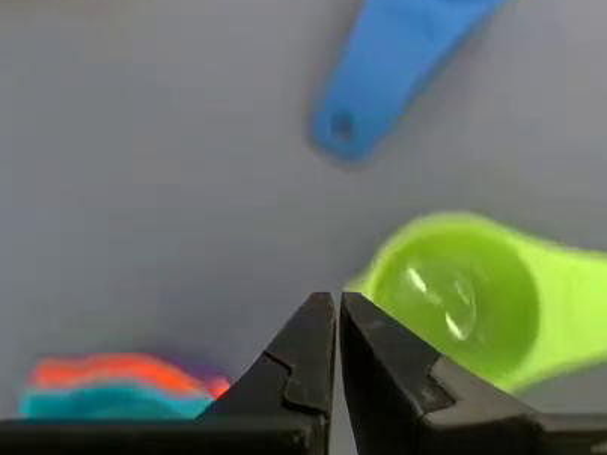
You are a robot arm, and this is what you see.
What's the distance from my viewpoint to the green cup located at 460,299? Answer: 20.3 cm
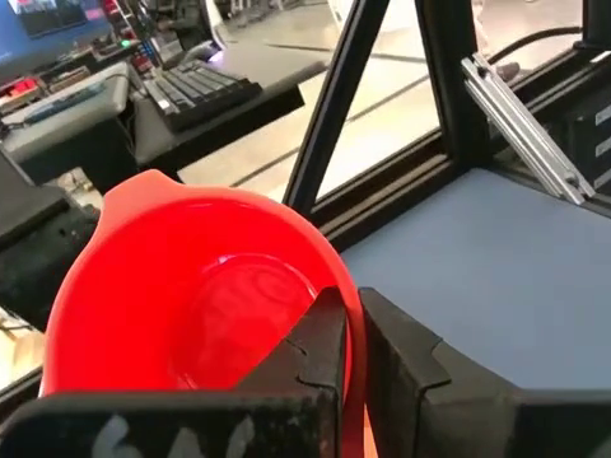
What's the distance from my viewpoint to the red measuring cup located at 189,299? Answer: 13.0 cm
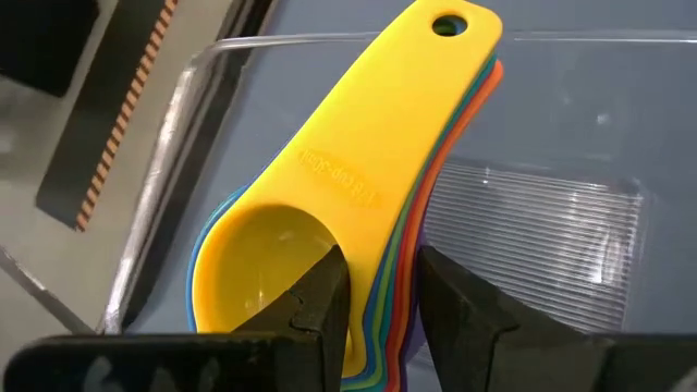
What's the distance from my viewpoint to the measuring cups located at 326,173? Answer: 9.6 cm
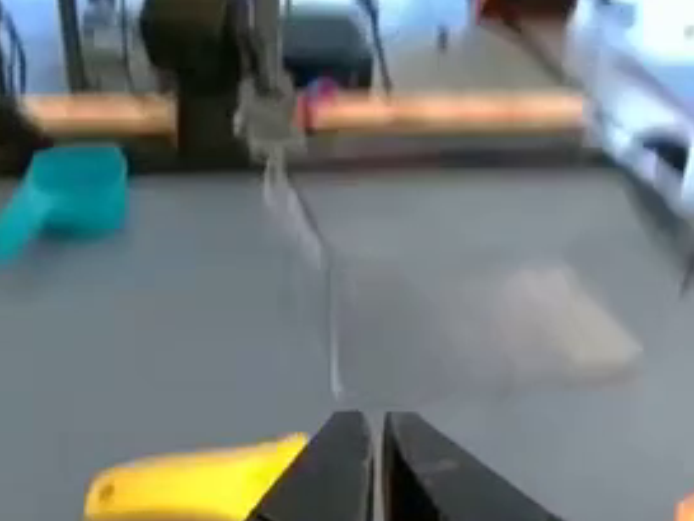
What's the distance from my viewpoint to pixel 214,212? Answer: 70.6 cm
